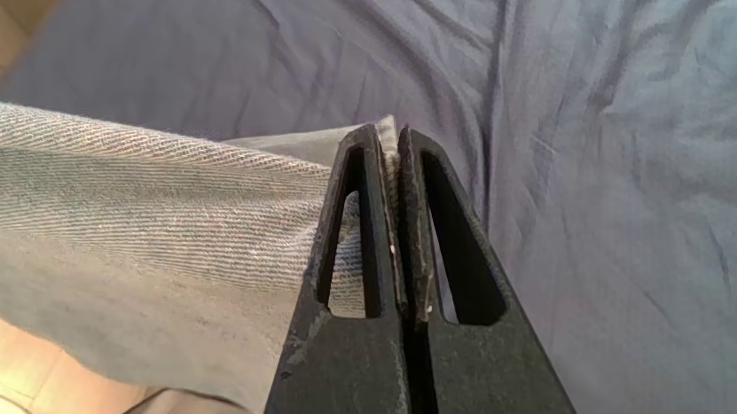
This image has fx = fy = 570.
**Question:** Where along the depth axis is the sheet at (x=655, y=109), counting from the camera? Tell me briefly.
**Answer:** About 56.6 cm.

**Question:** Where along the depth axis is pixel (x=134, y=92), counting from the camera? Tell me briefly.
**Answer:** About 65.6 cm.

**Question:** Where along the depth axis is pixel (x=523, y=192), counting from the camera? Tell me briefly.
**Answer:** About 53.9 cm.

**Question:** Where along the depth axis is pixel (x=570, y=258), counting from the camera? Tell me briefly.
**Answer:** About 50.8 cm.

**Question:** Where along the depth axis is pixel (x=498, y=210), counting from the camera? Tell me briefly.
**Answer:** About 53.4 cm.

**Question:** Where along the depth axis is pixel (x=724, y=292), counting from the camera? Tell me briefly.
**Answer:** About 48.9 cm.

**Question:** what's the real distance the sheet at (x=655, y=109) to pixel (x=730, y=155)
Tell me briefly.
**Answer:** roughly 7.7 cm

